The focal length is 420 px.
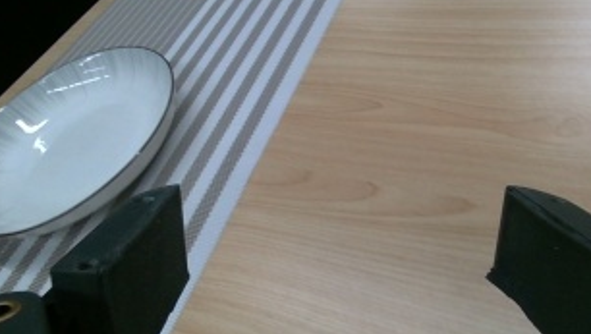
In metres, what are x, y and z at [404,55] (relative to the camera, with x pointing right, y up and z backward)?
(0.076, 0.077, -0.292)

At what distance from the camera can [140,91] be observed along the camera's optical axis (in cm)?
35.5

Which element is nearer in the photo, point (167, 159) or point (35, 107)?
point (167, 159)

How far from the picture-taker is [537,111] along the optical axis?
230 millimetres

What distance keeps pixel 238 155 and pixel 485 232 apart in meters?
0.16

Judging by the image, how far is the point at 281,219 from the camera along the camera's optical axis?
23.8 cm

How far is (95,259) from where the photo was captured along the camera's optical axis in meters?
0.06

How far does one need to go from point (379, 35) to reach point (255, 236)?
0.18 m

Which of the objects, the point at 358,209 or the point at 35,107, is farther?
the point at 35,107

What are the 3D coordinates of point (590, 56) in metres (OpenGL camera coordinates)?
(0.172, 0.064, -0.242)

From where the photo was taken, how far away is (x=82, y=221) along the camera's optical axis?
28.6 centimetres

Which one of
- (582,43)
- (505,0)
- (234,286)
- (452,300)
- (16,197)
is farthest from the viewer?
(16,197)

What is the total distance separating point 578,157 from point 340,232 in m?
0.12

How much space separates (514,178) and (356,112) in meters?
0.10

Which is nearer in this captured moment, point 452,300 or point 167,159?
point 452,300

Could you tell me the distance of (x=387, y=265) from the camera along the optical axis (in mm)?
201

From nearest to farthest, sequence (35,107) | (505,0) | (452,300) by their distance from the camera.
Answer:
(452,300) → (505,0) → (35,107)

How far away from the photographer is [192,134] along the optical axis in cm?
30.8

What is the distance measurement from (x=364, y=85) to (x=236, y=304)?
163 mm

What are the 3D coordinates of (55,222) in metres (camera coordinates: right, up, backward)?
(-0.148, -0.035, -0.260)

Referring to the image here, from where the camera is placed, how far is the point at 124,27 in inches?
17.81

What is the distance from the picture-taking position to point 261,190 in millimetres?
256

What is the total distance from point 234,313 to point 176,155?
132 mm
